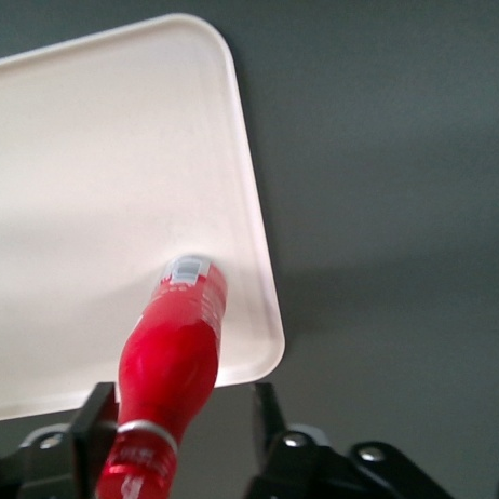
1. From the fingertips, how far forward (along the gripper axis) is the tray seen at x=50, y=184 in inches?
6 in.
2. Up or down from the gripper's aim in the wrist cam: how far to the tray in inches?
Up: 3 in.
3. Determine whether the tray is positioned to the right of the gripper in the frame. (Y/N)
N.
4. How far apart are the jaw tips and the bottle in inches?
1 in.
